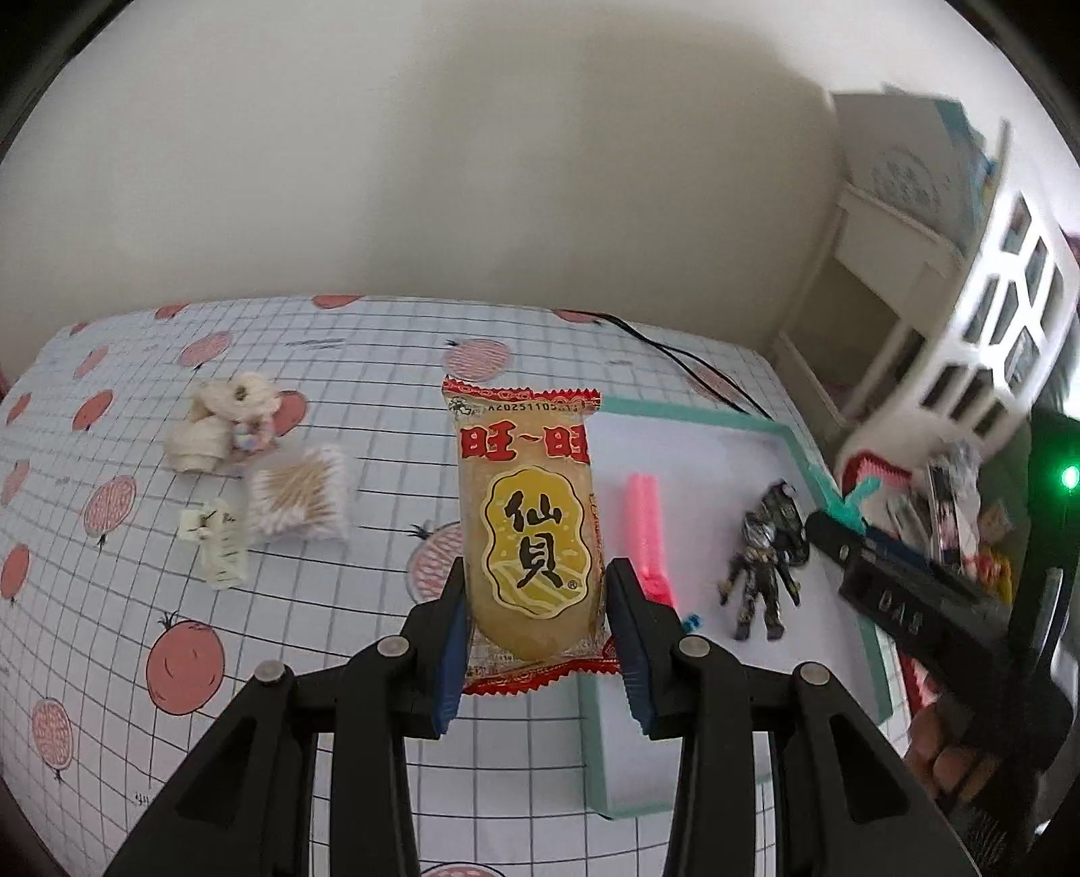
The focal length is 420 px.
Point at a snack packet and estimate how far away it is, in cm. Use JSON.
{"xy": [534, 561], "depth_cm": 10.4}
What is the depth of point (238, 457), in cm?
26.7
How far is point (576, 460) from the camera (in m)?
0.119
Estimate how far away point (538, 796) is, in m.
0.166
